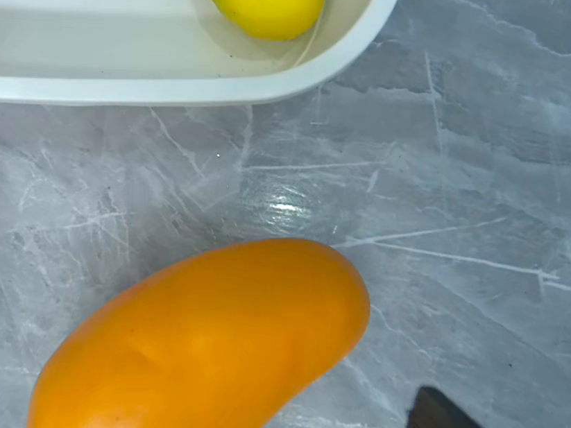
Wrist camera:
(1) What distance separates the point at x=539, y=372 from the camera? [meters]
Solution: ~0.263 m
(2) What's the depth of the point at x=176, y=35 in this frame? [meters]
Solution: ~0.240 m
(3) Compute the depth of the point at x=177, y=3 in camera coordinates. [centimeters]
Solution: ~24.0 cm
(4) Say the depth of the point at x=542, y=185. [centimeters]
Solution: ~26.6 cm
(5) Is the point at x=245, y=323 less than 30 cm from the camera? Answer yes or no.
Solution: Yes
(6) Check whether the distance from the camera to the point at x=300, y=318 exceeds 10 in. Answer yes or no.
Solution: No
